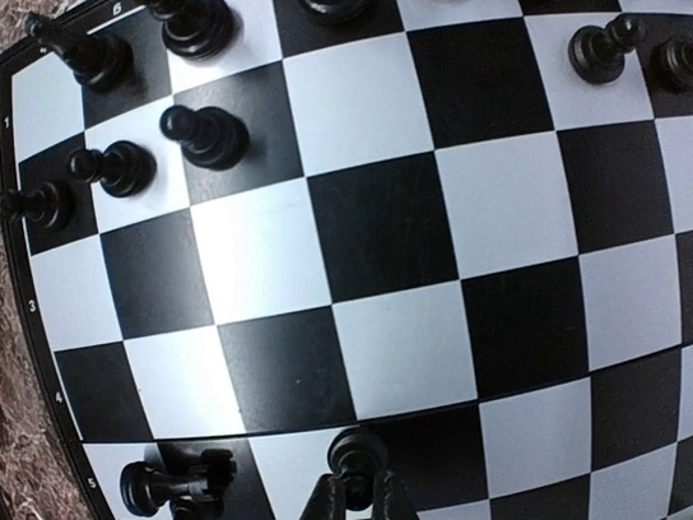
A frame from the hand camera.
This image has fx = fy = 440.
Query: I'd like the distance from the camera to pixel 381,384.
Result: Its depth is about 10.7 centimeters.
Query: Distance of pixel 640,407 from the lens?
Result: 10.0 centimeters from the camera.
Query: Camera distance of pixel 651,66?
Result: Looks like 9.2 centimeters.
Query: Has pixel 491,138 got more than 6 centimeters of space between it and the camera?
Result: Yes
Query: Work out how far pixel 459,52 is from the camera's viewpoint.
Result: 9.7 centimeters.
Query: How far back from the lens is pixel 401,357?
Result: Depth: 10.6 centimeters.
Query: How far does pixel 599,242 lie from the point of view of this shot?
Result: Roughly 9.8 centimeters.
